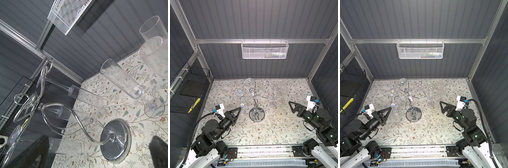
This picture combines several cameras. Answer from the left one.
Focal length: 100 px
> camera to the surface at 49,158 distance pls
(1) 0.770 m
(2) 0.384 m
(1)
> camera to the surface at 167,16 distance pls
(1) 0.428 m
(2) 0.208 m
(1)
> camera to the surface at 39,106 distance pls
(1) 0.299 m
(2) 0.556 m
(1)
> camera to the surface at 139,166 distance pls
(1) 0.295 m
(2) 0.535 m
(1)
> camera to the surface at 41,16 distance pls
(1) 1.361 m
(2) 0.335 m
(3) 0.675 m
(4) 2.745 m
(3)
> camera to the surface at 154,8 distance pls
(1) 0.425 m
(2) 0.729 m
(1)
